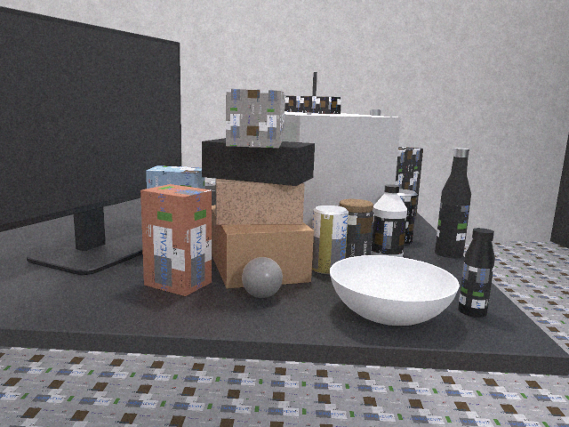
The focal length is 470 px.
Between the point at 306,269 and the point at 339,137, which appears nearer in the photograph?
the point at 306,269

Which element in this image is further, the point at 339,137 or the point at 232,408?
the point at 232,408

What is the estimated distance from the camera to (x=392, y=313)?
2.109 ft

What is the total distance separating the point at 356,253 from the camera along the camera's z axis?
93.7 centimetres

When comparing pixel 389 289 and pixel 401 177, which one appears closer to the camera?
pixel 389 289

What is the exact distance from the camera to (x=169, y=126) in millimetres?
1114

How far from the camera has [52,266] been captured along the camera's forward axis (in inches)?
34.09

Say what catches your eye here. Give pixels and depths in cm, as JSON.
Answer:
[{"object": "ball", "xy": [261, 277], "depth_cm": 73.9}, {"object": "monitor", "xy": [45, 124], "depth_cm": 81.1}, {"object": "box", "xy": [254, 117], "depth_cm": 76.6}]

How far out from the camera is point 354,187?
110.4 centimetres

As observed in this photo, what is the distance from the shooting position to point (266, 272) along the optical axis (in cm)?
74.2

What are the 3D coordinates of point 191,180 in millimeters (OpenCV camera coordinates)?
(-177, -64, 899)

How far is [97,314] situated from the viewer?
0.694 meters

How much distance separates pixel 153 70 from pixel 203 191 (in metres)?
0.417

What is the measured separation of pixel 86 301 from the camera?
737mm

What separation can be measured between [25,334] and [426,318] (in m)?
0.555

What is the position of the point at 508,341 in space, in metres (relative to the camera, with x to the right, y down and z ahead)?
(0.313, 0.178, 0.662)

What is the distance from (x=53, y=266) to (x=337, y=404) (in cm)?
149.3

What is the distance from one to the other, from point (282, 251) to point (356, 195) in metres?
0.359
